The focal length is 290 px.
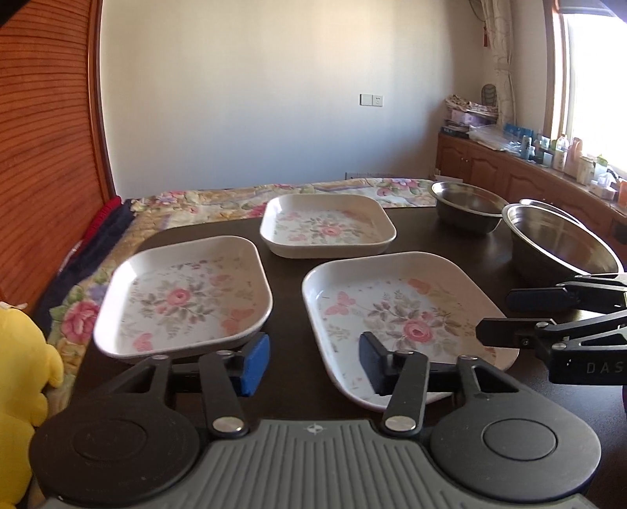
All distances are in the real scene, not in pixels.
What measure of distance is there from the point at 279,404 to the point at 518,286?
0.261 m

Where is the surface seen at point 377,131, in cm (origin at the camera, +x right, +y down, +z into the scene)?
(44.1, -100.8, 190.5)

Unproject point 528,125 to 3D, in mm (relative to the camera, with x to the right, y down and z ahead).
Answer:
(1459, -1008, 1423)

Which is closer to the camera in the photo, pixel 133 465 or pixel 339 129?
pixel 133 465

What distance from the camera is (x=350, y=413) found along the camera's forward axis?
0.519 feet

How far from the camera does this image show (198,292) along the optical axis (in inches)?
9.71

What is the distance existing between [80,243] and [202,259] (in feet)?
2.529

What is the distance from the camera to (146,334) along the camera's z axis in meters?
0.202

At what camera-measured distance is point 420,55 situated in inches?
62.86

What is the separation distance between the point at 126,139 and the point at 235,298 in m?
2.062

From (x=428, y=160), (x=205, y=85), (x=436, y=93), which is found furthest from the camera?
(x=428, y=160)

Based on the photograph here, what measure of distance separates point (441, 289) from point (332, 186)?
112.4 cm

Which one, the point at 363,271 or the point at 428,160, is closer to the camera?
the point at 363,271

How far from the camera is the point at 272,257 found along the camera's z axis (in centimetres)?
29.9

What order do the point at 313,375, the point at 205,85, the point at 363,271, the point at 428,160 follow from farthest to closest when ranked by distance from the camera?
the point at 428,160 → the point at 205,85 → the point at 363,271 → the point at 313,375

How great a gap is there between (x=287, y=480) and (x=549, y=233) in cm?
41.2

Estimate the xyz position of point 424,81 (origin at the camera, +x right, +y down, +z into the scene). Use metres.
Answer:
(0.799, -1.408, 1.720)

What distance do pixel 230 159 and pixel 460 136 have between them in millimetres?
1641

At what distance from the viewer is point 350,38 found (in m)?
1.499

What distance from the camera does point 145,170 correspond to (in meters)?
1.734

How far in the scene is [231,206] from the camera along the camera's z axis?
1.108 metres

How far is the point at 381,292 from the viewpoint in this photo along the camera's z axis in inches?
9.77
